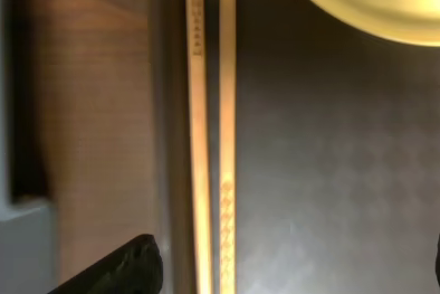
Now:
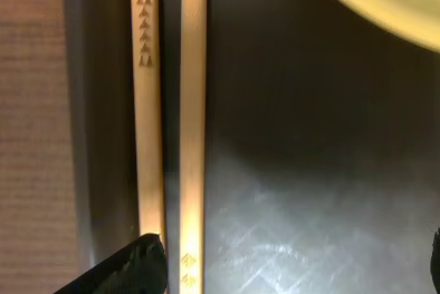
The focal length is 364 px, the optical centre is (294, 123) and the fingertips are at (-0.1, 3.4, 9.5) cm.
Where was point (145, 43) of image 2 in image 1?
[197, 33]
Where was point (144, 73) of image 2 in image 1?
[196, 59]
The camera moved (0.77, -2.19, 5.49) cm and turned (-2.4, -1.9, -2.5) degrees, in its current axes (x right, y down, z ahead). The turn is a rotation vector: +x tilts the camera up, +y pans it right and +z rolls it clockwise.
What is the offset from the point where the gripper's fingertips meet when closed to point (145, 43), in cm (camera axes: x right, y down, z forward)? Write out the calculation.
Match in image 1: (197, 33)
Lens distortion: small
Without the rotation = (197, 33) rotated by (2.4, 1.9, 2.5) degrees = (213, 14)
Disparity in x = 213 - 145 = 68 px
Pixels from centre = 213 - 294 = -81 px
Depth = (focal length * move right - pixels from centre * move ahead) / disparity = (364 * 0.77 - (-81) * 5.49) / 68 = (280.28 - (-444.69)) / 68 = 724.97 / 68 = 10.7 cm
Right of the camera = (x - centre x) * depth / focal length = (145 - 294) * 10.7 / 364 = -4.4 cm
Down from the camera = (y - centre y) * depth / focal length = (43 - 123) * 10.7 / 364 = -2.4 cm
From the fingertips = (right, down, depth) - fingertips = (-4.4, -2.4, 10.7) - (-0.1, 3.4, 9.5) = (-4.3, -5.8, 1.2) cm
If I closed now, would that point be between the fingertips? no
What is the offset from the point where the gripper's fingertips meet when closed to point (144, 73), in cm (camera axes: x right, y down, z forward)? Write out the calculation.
Match in image 1: (196, 59)
Lens distortion: small
Without the rotation = (196, 59) rotated by (2.4, 1.9, 2.5) degrees = (211, 40)
Disparity in x = 211 - 144 = 67 px
Pixels from centre = 211 - 294 = -83 px
Depth = (focal length * move right - pixels from centre * move ahead) / disparity = (364 * 0.77 - (-83) * 5.49) / 67 = (280.28 - (-455.67)) / 67 = 735.95 / 67 = 11.0 cm
Right of the camera = (x - centre x) * depth / focal length = (144 - 294) * 11.0 / 364 = -4.5 cm
Down from the camera = (y - centre y) * depth / focal length = (73 - 123) * 11.0 / 364 = -1.5 cm
From the fingertips = (right, down, depth) - fingertips = (-4.5, -1.5, 11.0) - (-0.1, 3.4, 9.5) = (-4.4, -4.9, 1.5) cm
If I closed now, would that point be between the fingertips? no
